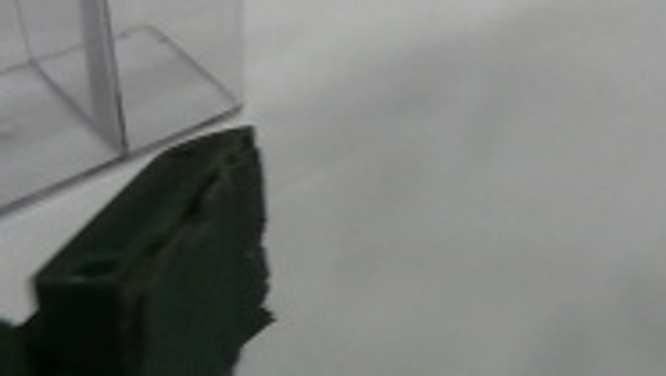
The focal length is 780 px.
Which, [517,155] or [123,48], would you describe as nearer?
[123,48]

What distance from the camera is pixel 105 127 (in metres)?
0.222

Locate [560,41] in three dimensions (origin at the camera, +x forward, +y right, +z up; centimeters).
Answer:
(29.7, 9.0, 5.8)

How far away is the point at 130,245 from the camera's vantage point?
74 millimetres

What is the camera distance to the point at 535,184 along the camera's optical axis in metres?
0.238

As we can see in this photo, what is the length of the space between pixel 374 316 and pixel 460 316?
0.073 feet

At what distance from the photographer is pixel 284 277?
8.16 inches

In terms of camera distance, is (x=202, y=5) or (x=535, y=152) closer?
(x=202, y=5)

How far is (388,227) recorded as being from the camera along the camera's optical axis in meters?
0.221

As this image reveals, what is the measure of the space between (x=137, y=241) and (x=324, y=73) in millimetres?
203

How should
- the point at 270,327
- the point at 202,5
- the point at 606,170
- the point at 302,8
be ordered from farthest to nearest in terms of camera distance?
1. the point at 302,8
2. the point at 606,170
3. the point at 202,5
4. the point at 270,327

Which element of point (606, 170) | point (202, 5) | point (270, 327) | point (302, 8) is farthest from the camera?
point (302, 8)

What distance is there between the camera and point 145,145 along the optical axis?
237 mm

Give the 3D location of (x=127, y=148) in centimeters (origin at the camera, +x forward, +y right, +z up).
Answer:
(23.2, -5.7, 1.1)

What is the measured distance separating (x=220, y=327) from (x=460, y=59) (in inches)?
8.49

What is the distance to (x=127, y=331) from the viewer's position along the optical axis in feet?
0.225

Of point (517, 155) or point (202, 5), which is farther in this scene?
point (517, 155)

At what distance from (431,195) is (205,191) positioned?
6.02 inches

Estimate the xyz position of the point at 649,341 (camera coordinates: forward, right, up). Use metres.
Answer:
(0.197, 0.084, -0.041)

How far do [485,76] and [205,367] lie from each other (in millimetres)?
213

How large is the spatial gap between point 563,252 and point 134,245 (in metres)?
0.167

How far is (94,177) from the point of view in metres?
0.230

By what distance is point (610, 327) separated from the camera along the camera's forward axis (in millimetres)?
199
